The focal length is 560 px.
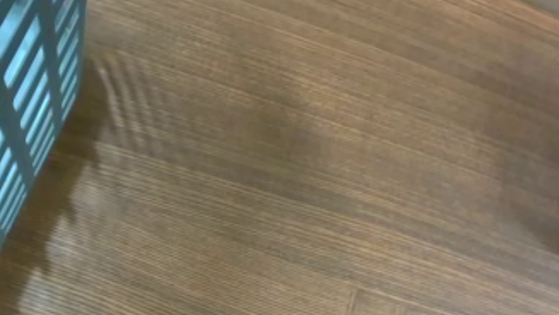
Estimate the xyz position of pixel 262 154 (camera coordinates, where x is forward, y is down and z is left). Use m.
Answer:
(0.396, -0.002, 0.013)

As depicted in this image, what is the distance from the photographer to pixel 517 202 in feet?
1.432

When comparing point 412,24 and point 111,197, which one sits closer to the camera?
point 111,197

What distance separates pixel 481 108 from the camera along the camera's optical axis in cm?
45.4

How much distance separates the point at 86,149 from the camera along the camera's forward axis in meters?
0.365

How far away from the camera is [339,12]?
44.7 centimetres

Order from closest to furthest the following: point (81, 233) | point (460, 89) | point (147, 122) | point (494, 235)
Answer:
point (81, 233) → point (147, 122) → point (494, 235) → point (460, 89)

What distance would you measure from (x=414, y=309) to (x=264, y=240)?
0.114 m

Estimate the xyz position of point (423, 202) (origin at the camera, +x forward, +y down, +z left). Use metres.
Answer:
(0.416, 0.033, -0.104)

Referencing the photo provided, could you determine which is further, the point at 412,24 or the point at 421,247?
the point at 412,24

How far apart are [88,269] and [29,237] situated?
43 millimetres

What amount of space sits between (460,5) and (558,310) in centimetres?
25.0

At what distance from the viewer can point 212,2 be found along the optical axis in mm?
422

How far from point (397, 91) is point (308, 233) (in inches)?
5.33

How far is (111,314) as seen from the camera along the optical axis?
0.339 metres

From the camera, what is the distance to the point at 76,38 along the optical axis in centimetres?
25.7

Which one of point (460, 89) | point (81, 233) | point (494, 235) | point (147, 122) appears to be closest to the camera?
point (81, 233)

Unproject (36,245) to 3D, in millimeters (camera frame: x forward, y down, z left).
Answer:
(339, 56, 154)

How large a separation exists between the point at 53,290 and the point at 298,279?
158mm

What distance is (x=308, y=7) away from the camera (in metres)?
0.442

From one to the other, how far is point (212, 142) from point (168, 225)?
0.066 m

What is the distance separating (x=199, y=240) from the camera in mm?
367

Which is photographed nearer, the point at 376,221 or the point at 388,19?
the point at 376,221
